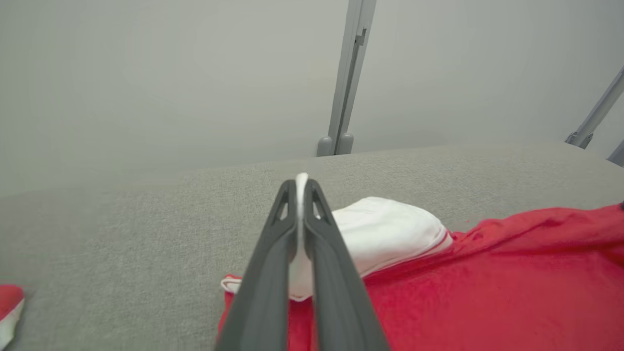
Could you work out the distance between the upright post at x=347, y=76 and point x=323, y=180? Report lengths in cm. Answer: Roughly 35.5 centimeters.
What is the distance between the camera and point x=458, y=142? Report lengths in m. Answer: I'd say 0.819 meters.
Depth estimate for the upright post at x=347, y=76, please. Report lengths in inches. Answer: 22.5 inches from the camera.
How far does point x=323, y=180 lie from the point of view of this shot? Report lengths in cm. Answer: Somewhere near 31.5 centimeters.
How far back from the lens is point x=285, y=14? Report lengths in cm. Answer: Looks like 45.7 centimeters.
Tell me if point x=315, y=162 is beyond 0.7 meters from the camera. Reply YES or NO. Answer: NO.
